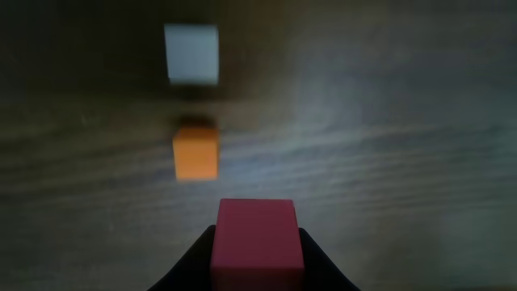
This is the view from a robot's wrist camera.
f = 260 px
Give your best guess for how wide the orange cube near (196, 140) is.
approx. 2.7 cm
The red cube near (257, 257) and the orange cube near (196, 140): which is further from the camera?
the orange cube
